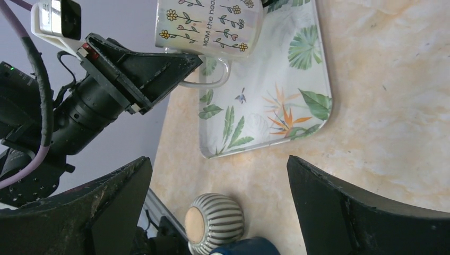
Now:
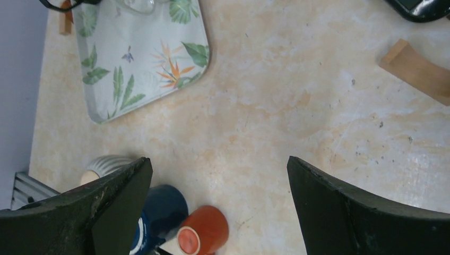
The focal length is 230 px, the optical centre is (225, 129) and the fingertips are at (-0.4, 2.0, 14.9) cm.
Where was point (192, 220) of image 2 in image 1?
out of view
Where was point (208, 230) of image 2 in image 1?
out of view
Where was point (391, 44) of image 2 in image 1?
out of view
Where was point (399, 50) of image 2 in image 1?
out of view
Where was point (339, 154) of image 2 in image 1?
out of view
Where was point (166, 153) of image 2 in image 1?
[268, 204]
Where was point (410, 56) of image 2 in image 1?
out of view
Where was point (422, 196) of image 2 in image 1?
out of view
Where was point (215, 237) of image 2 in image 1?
out of view
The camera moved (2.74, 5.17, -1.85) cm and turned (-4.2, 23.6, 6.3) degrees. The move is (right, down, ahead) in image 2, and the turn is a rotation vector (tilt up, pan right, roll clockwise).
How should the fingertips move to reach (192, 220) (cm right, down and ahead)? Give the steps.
Match in image 1: out of view, so can't triangulate
Depth ≈ 31.4 cm
Right of the camera ≈ -4.5 cm
Down from the camera ≈ 12.6 cm
Offset = (right, down, depth) - fingertips = (-4.5, 12.6, 31.4) - (-0.4, 2.0, 14.9) = (-4.1, 10.6, 16.5) cm
Between the fingers? no
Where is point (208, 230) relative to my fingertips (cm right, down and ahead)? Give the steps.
Match in image 1: out of view, so can't triangulate
Depth ≈ 30.5 cm
Right of the camera = (x - centre x) * depth / focal length = (208 - 225) * 30.5 / 230 = -2.3 cm
Down from the camera = (y - centre y) * depth / focal length = (230 - 129) * 30.5 / 230 = 13.4 cm
Offset = (right, down, depth) - fingertips = (-2.3, 13.4, 30.5) - (-0.4, 2.0, 14.9) = (-1.9, 11.4, 15.6) cm
Between the fingers? no
